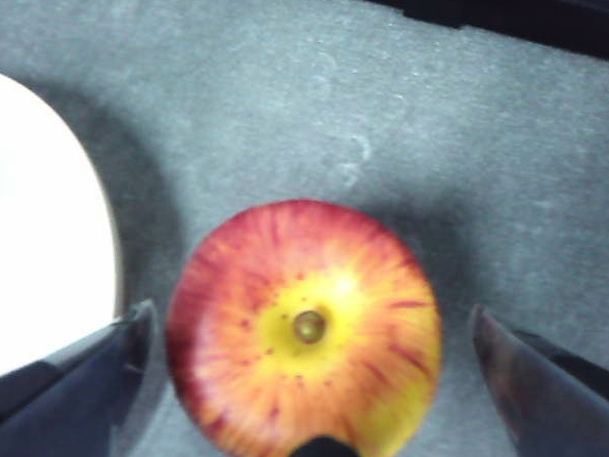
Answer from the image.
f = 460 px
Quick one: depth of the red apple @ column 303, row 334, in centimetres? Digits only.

10.1

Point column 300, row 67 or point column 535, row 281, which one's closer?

point column 535, row 281

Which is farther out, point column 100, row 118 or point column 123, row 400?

point column 100, row 118

